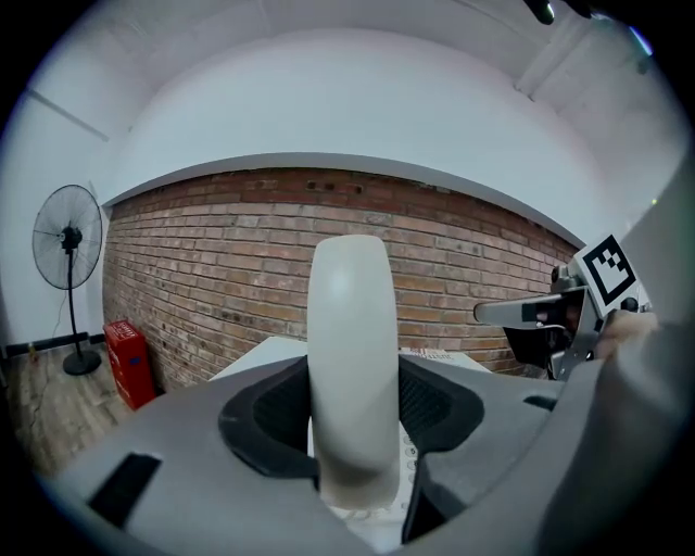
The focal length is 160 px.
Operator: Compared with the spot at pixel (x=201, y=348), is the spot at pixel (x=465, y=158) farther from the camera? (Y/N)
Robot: N
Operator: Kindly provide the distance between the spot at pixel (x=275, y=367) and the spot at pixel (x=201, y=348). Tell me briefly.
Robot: It comes to 93.3 centimeters.
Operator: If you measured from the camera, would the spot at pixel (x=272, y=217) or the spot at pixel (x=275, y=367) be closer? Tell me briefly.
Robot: Closer: the spot at pixel (x=275, y=367)
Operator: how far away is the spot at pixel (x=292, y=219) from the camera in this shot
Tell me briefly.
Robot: I'd say 62.3 centimeters.
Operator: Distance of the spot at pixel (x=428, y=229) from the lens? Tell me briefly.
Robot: I'd say 61.9 centimeters.
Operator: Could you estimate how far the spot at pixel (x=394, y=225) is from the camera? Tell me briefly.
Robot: 62.0 centimeters from the camera.
